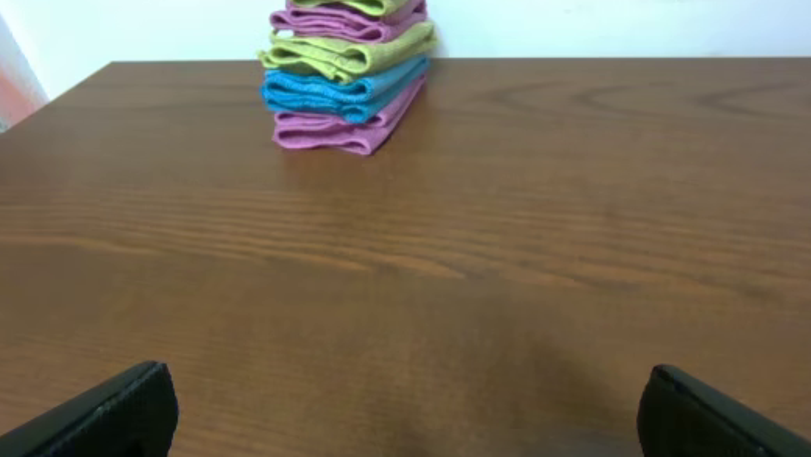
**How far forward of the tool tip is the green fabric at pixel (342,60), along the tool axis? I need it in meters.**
0.369 meters.

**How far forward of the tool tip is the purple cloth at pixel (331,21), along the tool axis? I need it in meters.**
0.398 meters.

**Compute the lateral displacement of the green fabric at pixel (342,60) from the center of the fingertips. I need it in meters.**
Left 0.052 meters.

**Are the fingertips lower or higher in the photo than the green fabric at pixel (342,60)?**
Lower.

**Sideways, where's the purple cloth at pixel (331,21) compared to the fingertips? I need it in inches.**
Left 2.5 inches.

